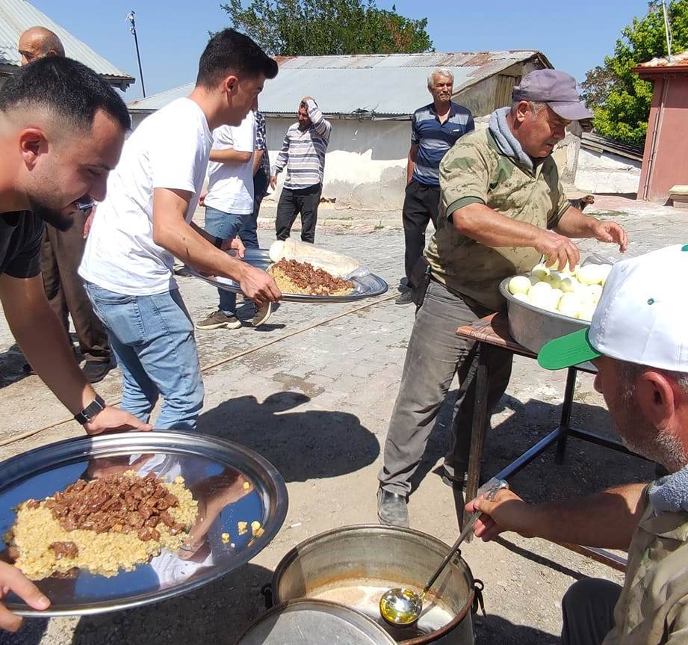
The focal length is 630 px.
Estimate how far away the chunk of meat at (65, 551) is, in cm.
171.9
